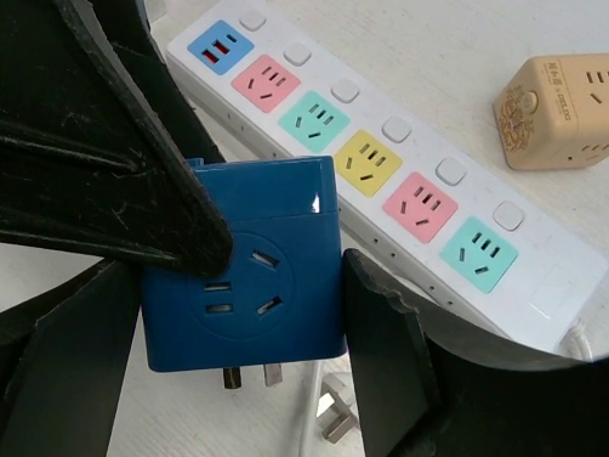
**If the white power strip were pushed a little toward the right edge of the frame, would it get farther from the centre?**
yes

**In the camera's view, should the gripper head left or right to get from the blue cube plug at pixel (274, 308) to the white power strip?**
right

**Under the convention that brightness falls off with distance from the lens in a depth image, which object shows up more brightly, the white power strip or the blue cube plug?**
the blue cube plug

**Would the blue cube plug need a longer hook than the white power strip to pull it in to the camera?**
no

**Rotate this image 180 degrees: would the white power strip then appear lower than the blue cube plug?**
yes

